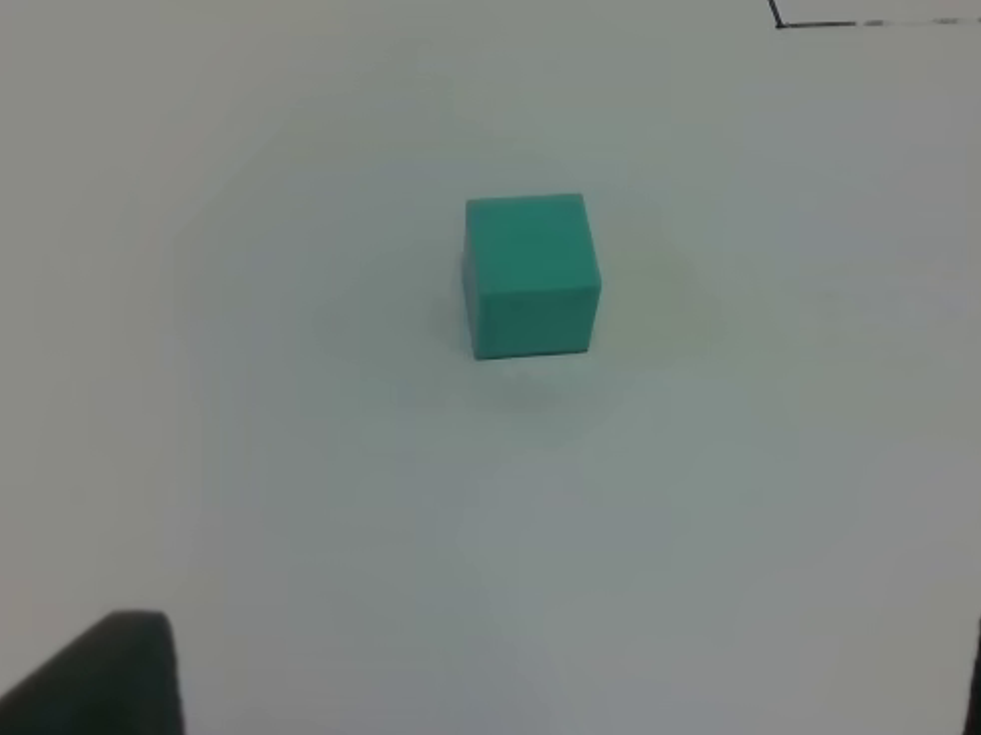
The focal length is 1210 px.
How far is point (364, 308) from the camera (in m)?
0.370
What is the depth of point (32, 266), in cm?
37.1
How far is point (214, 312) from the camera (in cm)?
36.6
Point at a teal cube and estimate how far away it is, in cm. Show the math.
Position in the image: (532, 272)
Opposite edges: (526, 195), (537, 357)
Size in pixels = √((537 - 526)² + (357 - 195)²) = 162 px
Actual size ≈ 4.8 cm
Depth = focal length · actual size / size in pixels = 1210 · 4.8 / 162 = 35.9 cm
